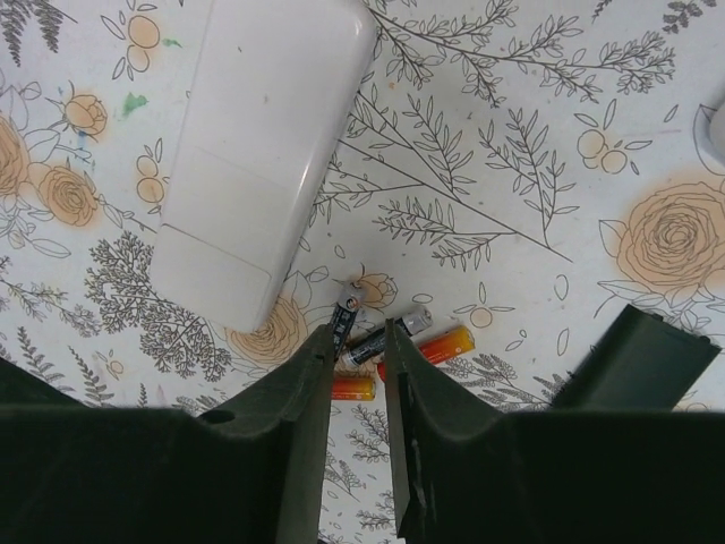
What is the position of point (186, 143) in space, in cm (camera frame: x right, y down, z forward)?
(-6.4, -4.9, 16.1)

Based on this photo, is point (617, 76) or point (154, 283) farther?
point (154, 283)

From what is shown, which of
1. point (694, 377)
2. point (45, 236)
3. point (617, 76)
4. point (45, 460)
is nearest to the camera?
point (45, 460)

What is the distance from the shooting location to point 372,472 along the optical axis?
228 mm

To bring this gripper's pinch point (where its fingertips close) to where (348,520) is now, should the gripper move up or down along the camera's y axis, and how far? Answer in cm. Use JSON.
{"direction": "down", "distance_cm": 11.6}

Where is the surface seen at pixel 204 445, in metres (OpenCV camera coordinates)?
(-0.014, 0.015, 0.040)

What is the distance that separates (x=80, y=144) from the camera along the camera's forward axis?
0.618 feet

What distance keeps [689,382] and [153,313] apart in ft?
0.772

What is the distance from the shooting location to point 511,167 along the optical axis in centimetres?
16.1

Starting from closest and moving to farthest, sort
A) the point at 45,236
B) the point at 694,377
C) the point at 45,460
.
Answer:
the point at 45,460, the point at 694,377, the point at 45,236

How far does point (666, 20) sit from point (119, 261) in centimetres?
23.2

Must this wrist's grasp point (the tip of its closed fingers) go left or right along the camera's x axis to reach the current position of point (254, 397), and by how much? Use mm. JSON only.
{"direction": "left", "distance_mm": 20}

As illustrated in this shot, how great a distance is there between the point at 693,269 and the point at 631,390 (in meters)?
0.053

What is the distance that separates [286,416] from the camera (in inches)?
2.91

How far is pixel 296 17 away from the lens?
0.458ft

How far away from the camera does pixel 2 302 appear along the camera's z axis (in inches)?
9.06

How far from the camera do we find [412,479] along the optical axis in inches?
2.73

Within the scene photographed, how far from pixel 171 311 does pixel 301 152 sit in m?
0.109

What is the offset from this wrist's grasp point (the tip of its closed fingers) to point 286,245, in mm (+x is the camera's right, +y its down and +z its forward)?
(-28, -31, 22)

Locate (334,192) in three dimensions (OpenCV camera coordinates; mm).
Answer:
(-11, -34, 177)

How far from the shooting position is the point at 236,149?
6.24 inches

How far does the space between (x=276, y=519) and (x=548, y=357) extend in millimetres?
152

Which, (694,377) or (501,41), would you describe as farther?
(694,377)

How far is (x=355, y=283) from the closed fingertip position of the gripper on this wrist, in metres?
0.042

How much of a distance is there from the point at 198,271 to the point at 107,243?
0.193ft

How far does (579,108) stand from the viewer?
15.0cm

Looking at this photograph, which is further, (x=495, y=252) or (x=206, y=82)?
(x=495, y=252)
